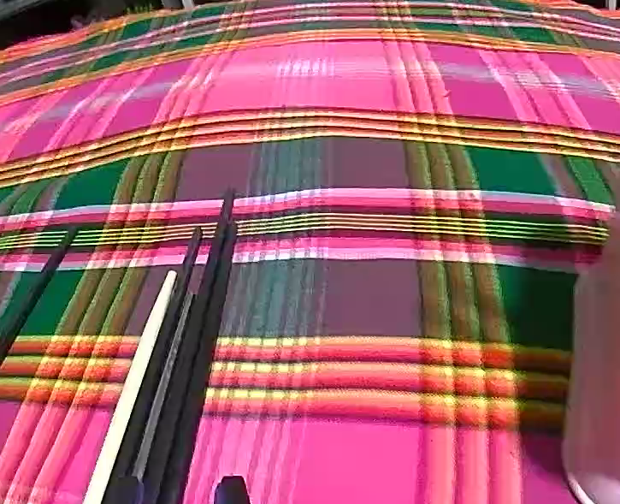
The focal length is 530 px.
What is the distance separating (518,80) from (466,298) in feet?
0.61

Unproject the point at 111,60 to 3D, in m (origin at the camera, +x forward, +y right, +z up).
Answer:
(0.419, -0.160, 0.175)

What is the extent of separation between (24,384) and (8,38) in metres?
1.40

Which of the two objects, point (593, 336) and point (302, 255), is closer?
point (593, 336)

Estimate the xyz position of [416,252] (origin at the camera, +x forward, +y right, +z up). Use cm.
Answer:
(19.4, 4.0, 0.1)

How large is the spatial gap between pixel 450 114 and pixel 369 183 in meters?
0.08

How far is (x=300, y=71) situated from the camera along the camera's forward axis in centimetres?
31.1

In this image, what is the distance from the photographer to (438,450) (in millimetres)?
137

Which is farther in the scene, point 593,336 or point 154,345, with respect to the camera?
point 154,345

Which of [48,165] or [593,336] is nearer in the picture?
[593,336]

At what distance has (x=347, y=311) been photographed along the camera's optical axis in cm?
17.7

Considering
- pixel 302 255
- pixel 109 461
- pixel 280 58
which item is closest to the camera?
pixel 109 461

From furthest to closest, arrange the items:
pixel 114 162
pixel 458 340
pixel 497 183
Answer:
1. pixel 114 162
2. pixel 497 183
3. pixel 458 340

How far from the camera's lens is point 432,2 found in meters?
0.43

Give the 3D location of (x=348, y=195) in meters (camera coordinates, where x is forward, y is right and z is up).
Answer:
(0.220, 0.017, 0.024)

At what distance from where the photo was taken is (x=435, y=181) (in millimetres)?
223

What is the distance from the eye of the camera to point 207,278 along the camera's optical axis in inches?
7.65

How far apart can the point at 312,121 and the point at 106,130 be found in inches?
4.92

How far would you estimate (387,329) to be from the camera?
170 millimetres

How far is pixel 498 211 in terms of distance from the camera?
0.21 meters

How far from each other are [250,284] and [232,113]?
4.94 inches

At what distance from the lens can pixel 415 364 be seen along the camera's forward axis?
15.9 centimetres

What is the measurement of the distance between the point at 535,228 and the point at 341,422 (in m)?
0.12
